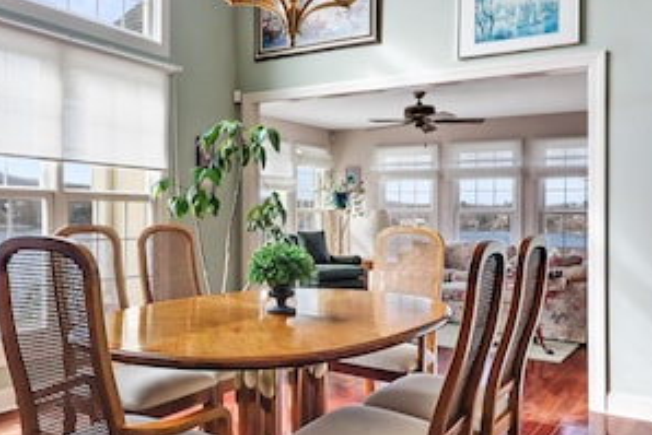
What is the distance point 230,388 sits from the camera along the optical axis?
256 centimetres

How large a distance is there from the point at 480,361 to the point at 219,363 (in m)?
0.74

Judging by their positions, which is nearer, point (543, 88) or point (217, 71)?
point (217, 71)

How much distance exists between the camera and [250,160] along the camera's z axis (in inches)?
188

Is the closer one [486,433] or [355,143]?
[486,433]

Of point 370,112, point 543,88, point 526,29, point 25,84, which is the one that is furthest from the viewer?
point 370,112

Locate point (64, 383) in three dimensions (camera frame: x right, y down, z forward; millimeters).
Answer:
(-637, 405, 1510)

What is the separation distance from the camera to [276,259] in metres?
2.33

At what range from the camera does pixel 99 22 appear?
3987 mm

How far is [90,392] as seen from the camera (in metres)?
1.47

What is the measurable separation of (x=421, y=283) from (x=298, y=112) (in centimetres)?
551

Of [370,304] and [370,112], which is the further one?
[370,112]

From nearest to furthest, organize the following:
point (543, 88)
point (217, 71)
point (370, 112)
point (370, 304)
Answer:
1. point (370, 304)
2. point (217, 71)
3. point (543, 88)
4. point (370, 112)

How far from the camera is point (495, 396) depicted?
2.16 meters

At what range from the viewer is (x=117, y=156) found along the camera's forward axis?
4.10 metres

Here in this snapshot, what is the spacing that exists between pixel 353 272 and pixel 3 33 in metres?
4.33

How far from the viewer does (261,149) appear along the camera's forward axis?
14.8ft

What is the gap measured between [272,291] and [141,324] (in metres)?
0.52

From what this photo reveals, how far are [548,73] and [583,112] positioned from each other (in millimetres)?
5147

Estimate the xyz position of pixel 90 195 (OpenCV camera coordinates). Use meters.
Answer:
(-1.51, -0.14, 3.99)

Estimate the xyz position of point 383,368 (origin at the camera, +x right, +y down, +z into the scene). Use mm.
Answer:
(233, 650, 2881)

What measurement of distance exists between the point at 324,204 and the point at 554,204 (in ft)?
10.1

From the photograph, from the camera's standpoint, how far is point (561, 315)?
6.47m
